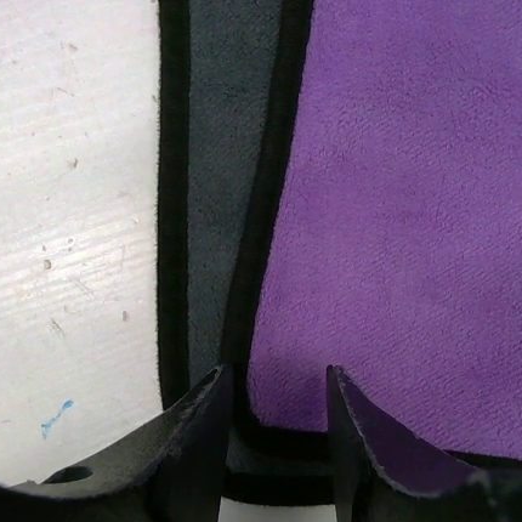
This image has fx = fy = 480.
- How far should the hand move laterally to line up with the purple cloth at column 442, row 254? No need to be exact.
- right 58 millimeters
